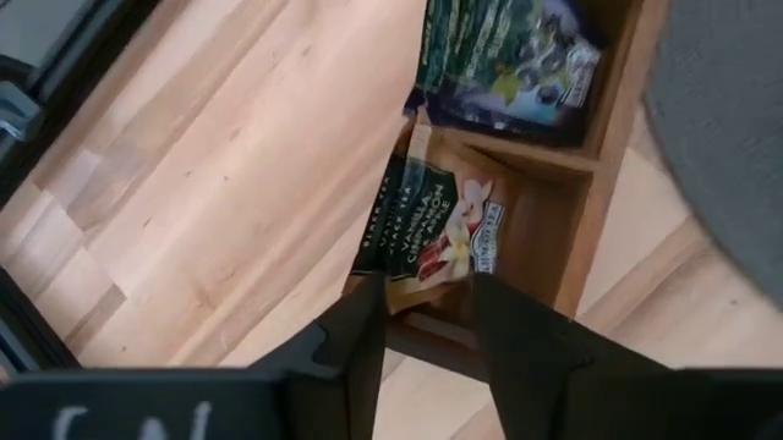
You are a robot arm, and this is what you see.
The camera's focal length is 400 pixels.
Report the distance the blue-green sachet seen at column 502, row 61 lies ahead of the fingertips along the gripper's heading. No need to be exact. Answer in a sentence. The remaining forward travel before the fingers are even with the blue-green sachet seen at column 502, row 61 is 7 cm.
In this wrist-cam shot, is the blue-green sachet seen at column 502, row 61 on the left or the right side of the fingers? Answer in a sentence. The lateral correction needed for the blue-green sachet seen at column 502, row 61 is to the right.
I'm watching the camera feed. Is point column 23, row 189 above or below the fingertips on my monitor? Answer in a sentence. In the photo, point column 23, row 189 is above the fingertips.
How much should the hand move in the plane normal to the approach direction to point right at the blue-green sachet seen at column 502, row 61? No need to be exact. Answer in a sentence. The alignment correction needed for the blue-green sachet seen at column 502, row 61 in the tool frame is 3 cm right and 6 cm up.
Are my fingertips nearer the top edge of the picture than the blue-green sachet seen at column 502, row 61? No.
